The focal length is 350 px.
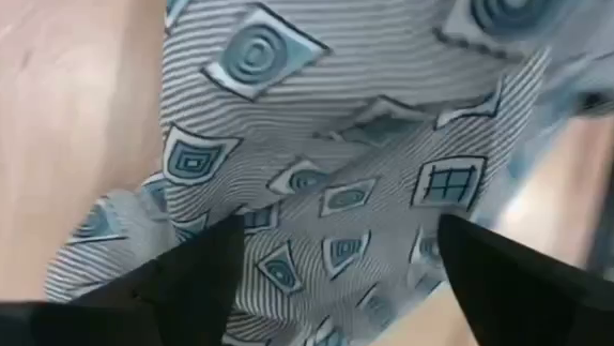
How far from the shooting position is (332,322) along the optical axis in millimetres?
135

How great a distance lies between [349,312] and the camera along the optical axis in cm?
13.6

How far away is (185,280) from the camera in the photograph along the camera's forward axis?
0.067 meters

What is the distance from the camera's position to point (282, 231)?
0.393ft

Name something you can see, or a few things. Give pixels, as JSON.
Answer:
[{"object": "cloth", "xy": [334, 176]}]

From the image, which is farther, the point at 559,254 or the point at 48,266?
the point at 559,254

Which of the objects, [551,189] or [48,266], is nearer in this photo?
[48,266]

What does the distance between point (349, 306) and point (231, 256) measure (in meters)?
0.063

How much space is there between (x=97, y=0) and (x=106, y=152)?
2.05 inches

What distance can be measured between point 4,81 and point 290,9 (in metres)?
0.103

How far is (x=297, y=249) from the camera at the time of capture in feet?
0.402

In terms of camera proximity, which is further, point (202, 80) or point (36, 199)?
point (36, 199)

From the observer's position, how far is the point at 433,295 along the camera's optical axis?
0.527 feet

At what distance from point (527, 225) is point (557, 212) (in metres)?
0.020

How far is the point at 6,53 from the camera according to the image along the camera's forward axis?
11.3 cm

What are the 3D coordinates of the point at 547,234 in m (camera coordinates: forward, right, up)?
(0.175, 0.124, -0.032)

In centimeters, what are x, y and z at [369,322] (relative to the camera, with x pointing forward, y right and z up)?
(14.0, 2.5, -6.1)

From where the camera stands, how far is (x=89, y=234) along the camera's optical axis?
0.374 ft
